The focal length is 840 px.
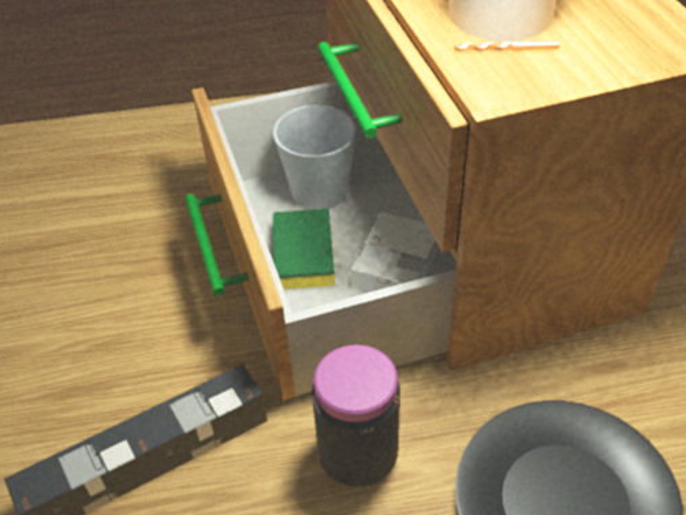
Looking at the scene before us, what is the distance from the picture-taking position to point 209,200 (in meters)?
0.85

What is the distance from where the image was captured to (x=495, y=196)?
2.088 ft

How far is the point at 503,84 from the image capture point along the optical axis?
60.6 cm

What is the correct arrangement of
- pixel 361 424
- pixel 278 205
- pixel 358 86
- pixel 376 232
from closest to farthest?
pixel 361 424, pixel 358 86, pixel 376 232, pixel 278 205

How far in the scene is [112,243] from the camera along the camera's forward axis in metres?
0.92

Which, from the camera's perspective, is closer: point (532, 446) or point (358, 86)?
point (532, 446)

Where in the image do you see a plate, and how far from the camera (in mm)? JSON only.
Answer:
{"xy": [569, 503], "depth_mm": 688}

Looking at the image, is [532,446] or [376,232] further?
[376,232]

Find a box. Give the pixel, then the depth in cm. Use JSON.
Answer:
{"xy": [135, 451], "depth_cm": 69.2}

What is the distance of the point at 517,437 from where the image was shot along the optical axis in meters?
0.73

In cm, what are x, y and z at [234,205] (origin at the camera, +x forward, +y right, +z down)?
(75.3, -9.7, -4.6)

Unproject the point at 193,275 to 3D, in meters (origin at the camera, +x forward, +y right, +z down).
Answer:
(0.887, -0.157, 0.019)

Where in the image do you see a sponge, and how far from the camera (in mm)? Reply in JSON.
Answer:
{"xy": [304, 249], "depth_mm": 857}

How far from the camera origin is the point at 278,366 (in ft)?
2.38

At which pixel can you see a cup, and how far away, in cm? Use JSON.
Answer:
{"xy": [316, 137], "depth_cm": 94.0}

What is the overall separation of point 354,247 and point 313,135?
142 millimetres

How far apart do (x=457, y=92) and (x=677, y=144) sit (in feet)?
0.65

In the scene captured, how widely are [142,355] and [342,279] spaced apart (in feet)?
0.69

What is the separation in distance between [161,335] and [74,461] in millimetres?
175

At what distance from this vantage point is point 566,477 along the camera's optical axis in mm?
705

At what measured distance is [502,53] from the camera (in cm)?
63.3
